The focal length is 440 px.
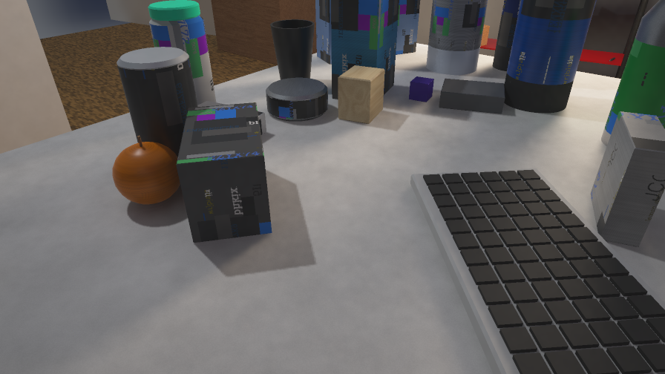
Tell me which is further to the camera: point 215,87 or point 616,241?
point 215,87

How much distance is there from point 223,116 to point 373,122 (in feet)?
0.776

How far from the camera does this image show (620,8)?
5.755ft

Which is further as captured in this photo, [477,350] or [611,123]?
[611,123]

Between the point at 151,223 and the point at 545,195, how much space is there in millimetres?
357

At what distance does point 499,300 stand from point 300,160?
0.273 m

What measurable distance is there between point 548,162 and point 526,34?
19.3 cm

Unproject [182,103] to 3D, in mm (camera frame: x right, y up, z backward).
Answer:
(-146, 81, -433)

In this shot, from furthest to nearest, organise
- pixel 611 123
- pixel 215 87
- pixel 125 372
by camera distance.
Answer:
pixel 215 87 → pixel 611 123 → pixel 125 372

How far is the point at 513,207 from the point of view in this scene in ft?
1.266

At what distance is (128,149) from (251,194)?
0.439 feet

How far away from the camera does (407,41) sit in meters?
0.859

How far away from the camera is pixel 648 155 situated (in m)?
0.327

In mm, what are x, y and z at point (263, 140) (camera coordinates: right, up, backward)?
(-85, 57, -543)

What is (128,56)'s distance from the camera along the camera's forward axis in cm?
42.3

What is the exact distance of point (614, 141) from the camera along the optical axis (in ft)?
1.265

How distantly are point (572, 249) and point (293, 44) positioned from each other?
19.06 inches

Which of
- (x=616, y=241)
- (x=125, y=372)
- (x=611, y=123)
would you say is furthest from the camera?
(x=611, y=123)

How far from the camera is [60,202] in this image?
43.1 centimetres

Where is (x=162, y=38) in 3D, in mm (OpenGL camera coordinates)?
(-213, 186, -554)

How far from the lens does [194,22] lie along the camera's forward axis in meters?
0.557

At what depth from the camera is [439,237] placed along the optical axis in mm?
359
